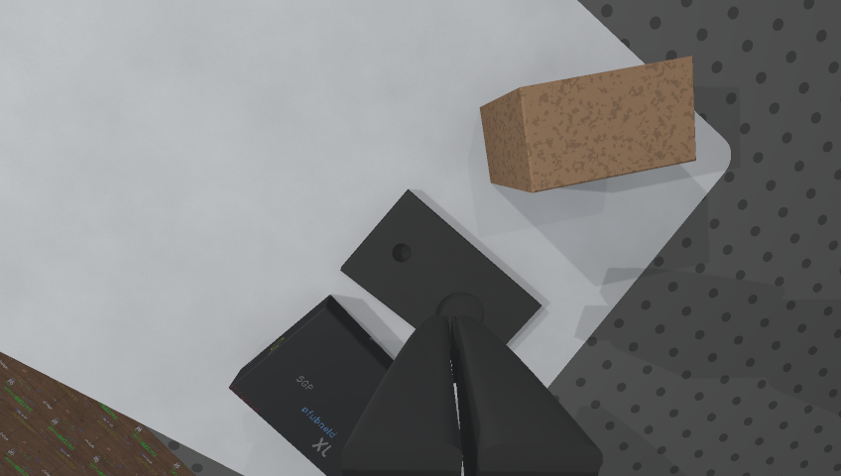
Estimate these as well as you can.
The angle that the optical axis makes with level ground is 77 degrees.
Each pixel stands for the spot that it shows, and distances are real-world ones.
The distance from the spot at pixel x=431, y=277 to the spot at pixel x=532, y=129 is 10.0 cm.
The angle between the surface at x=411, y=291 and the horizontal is 0 degrees.
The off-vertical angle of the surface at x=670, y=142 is 90 degrees.
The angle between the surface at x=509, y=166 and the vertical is 0 degrees.
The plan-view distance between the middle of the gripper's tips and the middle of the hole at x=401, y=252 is 1.1 cm.
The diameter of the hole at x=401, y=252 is 1.1 cm.
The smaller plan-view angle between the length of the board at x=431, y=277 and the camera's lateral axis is 41 degrees.
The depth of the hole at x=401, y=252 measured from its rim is 0.6 cm.
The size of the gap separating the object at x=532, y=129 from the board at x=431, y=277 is 3.3 cm.
